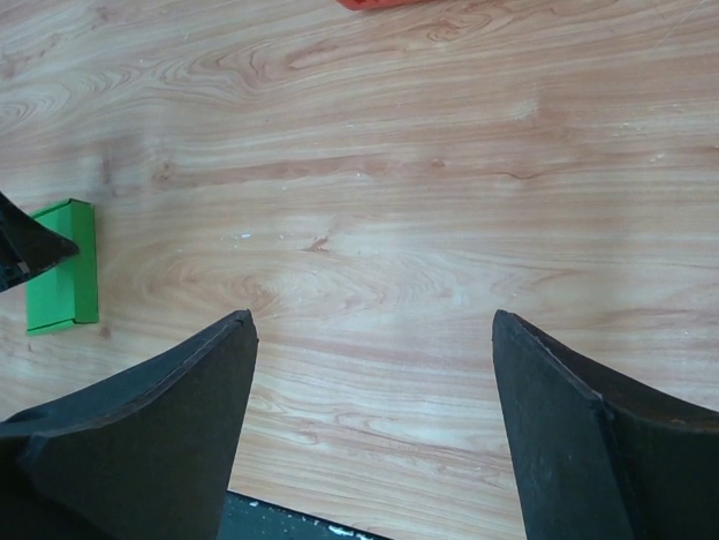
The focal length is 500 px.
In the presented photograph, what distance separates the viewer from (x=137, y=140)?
19.75 inches

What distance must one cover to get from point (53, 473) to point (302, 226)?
0.34m

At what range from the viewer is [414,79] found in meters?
0.36

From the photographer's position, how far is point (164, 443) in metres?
0.09

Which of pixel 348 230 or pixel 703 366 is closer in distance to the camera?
pixel 703 366

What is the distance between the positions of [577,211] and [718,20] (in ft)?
0.43

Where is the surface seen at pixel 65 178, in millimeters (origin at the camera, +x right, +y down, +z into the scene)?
(-327, -102, 554)

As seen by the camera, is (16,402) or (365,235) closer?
(365,235)

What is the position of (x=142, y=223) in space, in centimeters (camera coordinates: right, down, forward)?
(-21.2, -4.6, 48.7)

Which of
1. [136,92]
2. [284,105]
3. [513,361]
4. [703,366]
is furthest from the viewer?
[136,92]

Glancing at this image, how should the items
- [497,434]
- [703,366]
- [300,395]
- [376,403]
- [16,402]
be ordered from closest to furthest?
[703,366] → [497,434] → [376,403] → [300,395] → [16,402]

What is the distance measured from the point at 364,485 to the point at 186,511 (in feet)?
0.91

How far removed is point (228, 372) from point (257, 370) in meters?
0.29

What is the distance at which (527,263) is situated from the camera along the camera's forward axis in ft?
1.02

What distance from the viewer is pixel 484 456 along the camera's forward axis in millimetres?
314

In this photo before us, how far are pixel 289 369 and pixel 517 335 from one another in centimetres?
29.3

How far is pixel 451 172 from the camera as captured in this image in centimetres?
34.0

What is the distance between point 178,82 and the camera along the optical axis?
1.577 ft

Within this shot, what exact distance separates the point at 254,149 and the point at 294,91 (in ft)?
0.20

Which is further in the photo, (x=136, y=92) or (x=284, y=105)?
(x=136, y=92)

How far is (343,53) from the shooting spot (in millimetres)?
391

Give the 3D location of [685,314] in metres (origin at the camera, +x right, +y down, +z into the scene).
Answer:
(0.181, 0.025, 0.268)

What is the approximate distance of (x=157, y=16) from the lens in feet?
1.65
